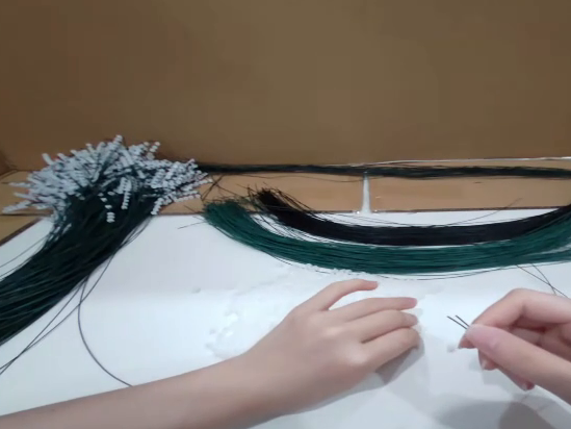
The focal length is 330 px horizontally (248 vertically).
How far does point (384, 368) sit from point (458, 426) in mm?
64

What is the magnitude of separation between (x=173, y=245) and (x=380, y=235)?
235 millimetres

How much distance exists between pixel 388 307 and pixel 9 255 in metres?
0.42

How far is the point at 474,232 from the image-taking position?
1.068ft

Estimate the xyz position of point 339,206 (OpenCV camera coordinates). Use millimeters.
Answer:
(70, -14, 425)

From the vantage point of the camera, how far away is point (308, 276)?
1.023ft

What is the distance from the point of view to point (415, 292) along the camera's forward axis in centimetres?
26.1

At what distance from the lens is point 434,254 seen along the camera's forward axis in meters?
0.30

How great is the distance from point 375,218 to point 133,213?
301mm

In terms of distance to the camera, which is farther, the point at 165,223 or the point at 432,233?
the point at 165,223

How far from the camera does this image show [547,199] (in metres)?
0.36

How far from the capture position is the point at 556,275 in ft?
0.80

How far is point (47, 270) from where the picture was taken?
0.36 m

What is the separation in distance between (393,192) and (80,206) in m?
0.38

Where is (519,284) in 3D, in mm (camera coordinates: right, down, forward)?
(204, 77, 245)

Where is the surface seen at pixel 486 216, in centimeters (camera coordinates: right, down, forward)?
(23.2, -0.1, 35.2)

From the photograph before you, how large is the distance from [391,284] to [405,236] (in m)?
0.09

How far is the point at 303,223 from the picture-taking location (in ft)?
1.30

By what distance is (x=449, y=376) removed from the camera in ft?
0.60
